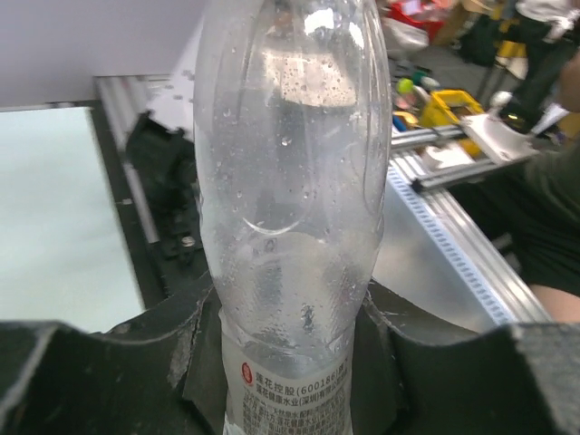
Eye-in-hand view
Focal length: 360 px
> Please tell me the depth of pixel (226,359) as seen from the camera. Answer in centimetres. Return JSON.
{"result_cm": 9.7}
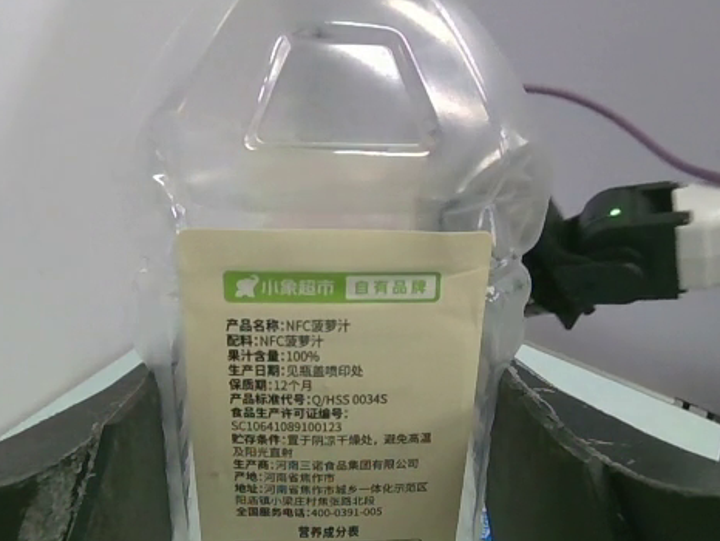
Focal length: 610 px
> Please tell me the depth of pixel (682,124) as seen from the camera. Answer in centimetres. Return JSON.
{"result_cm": 69.5}
